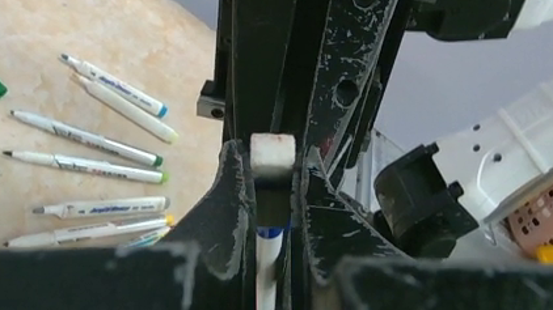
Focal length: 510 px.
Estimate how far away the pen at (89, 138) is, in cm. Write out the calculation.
Physical size ≈ 12.8 cm
Endpoints: (10, 112), (160, 163)
Size in pixels = sqrt((160 - 10)^2 + (163 - 112)^2) = 158 px
Depth = focal length * physical size / size in pixels = 510 * 12.8 / 158 = 41.3 cm
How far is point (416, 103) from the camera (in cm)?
77.6
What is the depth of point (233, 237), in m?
0.081
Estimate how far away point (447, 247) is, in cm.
44.3
